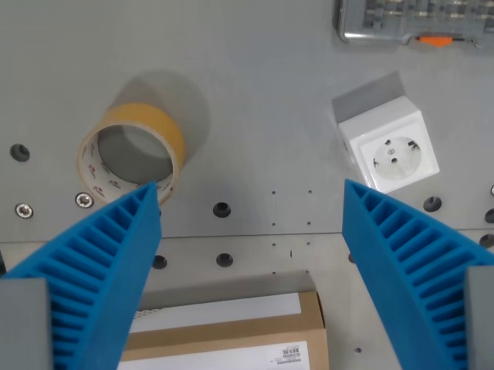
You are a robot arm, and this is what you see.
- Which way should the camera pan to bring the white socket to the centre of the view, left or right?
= right
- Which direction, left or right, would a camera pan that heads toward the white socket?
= right
